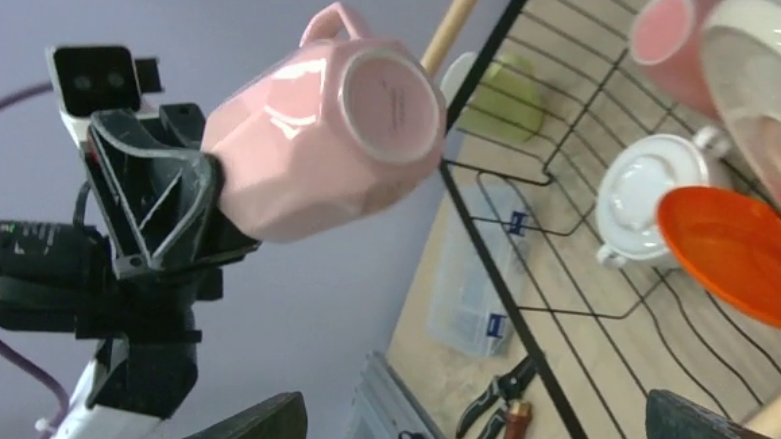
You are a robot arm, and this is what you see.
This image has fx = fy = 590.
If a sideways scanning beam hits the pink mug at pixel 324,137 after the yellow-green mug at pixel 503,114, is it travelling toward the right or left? Left
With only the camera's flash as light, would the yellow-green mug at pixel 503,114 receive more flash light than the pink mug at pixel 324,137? No
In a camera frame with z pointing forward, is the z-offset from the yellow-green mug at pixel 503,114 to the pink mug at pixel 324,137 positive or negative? Negative
